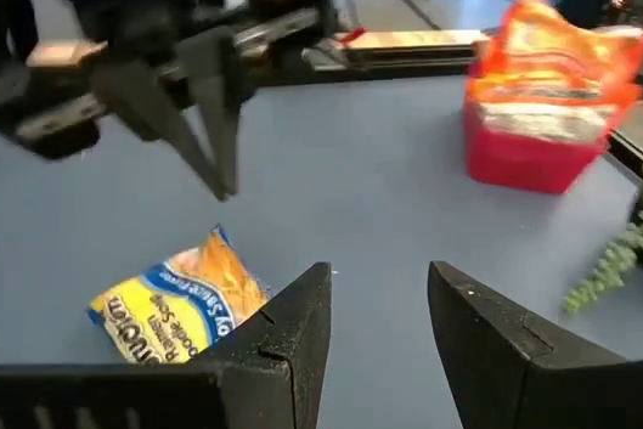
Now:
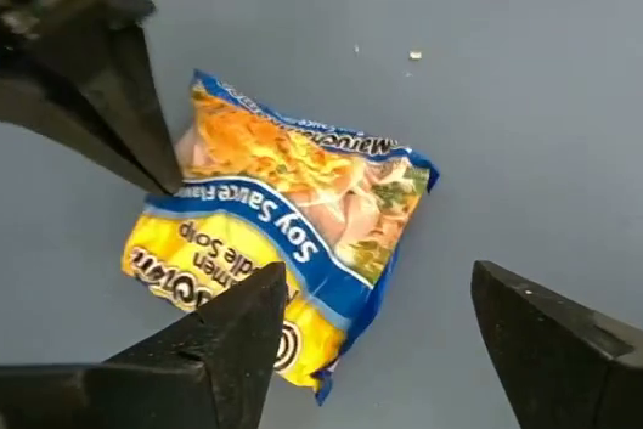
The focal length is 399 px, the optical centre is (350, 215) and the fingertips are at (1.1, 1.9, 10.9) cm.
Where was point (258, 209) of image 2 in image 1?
[210, 306]
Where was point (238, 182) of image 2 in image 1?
[206, 287]
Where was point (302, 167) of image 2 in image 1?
[248, 296]
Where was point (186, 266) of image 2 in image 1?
[141, 319]
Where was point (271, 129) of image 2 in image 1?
[242, 271]
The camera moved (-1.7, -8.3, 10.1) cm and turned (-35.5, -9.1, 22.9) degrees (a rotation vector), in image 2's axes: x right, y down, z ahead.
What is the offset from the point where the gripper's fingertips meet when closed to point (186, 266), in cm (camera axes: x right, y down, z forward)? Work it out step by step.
In image 1: (141, 319)
Lens distortion: small
Corrected for the turn = (141, 319) rotated by (35.5, 9.1, -22.9) degrees = (223, 129)
Shift in y = 129 - 266 = -137 px
Pixels from centre = 129 - 215 = -86 px
Depth = (focal length × move down - pixels from centre × move ahead) / shift = (399 × (-8.3) - (-86) × 10.1) / (-137) = (-3311.7 - (-868.6)) / (-137) = -2443.1 / (-137) = 17.8 cm
Right of the camera = (x - centre x) × depth / focal length = (186 - 350) × 17.8 / 399 = -7.3 cm
Down from the camera = (y - centre y) × depth / focal length = (266 - 215) × 17.8 / 399 = 2.3 cm
From the fingertips = (right, down, depth) - fingertips = (-7.3, 2.3, 17.8) - (1.1, 1.9, 10.9) = (-8.4, 0.4, 6.9) cm
Between the fingers? no
